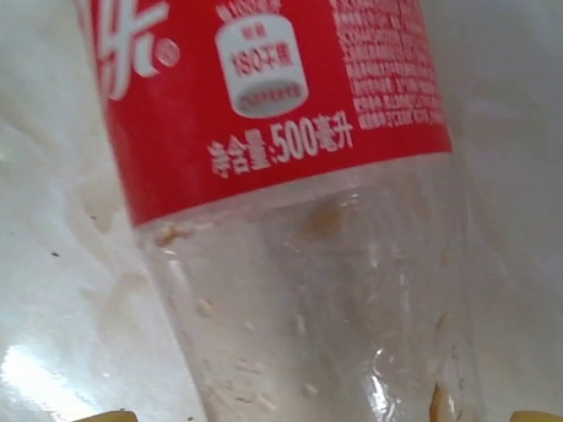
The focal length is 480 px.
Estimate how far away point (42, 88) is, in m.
0.129
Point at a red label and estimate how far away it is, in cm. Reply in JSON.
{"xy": [256, 70], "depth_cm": 6.3}
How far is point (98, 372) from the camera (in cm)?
13.5
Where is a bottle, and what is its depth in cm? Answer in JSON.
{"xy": [274, 112], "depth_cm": 6.3}
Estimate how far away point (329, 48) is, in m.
0.065
